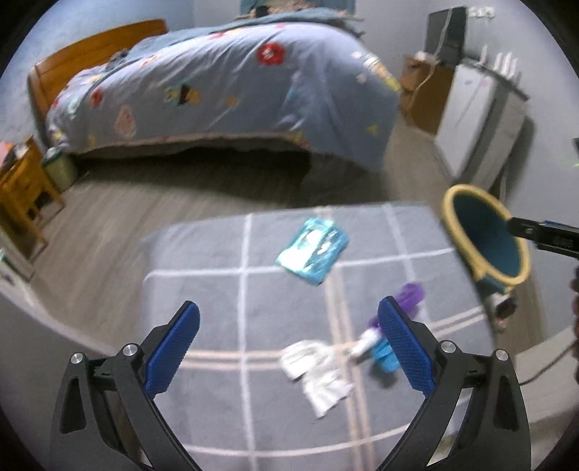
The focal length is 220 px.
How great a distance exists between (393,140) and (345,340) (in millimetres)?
1138

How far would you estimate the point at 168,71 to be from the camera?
0.490 metres

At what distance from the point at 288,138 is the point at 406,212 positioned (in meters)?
0.368

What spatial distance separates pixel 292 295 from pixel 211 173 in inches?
27.37

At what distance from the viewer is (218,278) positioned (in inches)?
11.68

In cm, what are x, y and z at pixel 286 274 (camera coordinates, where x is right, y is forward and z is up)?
(-0.4, 30.3, -4.9)

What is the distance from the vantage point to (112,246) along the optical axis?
1.969 feet

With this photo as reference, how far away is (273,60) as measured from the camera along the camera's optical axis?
438mm

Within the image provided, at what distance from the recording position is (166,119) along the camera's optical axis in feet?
1.985

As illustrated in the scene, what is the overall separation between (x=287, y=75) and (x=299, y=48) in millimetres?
86

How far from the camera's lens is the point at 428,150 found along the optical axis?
1014mm

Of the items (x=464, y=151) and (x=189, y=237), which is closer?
(x=189, y=237)

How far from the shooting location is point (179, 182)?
78.6 centimetres

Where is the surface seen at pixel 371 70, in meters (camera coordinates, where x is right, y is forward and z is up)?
(0.202, 0.405, 0.417)

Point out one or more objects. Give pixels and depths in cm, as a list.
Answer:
- crumpled white wrapper [318, 373]: 21.5 cm
- purple-and-blue wrapper [412, 296]: 24.8 cm
- flat turquoise packet [312, 249]: 31.8 cm

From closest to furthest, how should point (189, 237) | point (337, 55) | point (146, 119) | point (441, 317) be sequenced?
point (441, 317), point (189, 237), point (337, 55), point (146, 119)

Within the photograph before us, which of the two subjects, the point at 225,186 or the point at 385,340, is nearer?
the point at 385,340

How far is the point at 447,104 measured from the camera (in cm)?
77.6
